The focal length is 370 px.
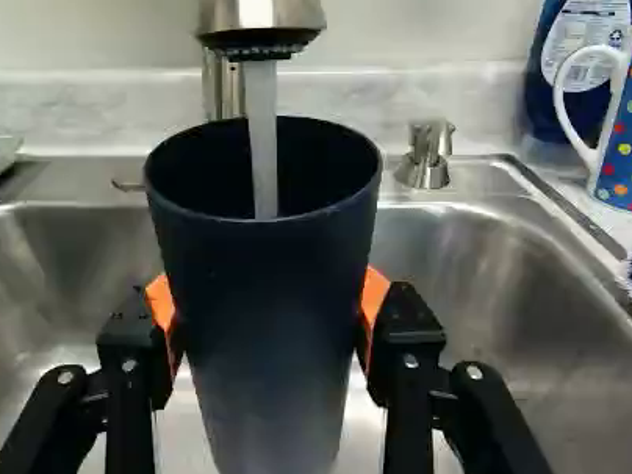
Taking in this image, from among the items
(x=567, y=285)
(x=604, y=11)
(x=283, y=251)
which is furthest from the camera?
(x=604, y=11)

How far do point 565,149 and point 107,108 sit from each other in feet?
1.65

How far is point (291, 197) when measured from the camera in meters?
0.15

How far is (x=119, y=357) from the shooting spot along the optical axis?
117mm

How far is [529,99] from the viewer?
41.3 centimetres

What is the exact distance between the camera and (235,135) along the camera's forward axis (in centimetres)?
13.6

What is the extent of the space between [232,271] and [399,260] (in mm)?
295

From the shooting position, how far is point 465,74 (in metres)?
0.42

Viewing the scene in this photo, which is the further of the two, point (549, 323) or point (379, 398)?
point (549, 323)

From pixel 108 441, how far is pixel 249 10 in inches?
5.14

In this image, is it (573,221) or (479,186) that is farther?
(479,186)

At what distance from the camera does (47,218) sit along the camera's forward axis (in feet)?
1.11

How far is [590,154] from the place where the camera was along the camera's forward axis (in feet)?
1.20

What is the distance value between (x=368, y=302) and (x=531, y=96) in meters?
0.38

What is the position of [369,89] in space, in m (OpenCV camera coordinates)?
(0.059, -0.165, 0.416)

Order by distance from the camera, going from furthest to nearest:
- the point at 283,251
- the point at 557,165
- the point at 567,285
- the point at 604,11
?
the point at 557,165, the point at 604,11, the point at 567,285, the point at 283,251

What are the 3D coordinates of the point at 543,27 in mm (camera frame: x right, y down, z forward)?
(223, -207, 379)

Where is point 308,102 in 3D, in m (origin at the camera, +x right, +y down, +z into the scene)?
(-0.009, -0.155, 0.419)

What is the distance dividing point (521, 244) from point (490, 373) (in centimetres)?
23.1

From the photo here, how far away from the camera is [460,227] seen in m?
0.35

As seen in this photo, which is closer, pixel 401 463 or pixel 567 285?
pixel 401 463

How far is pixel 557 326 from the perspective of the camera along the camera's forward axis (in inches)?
12.02

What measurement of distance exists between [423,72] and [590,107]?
0.15 meters
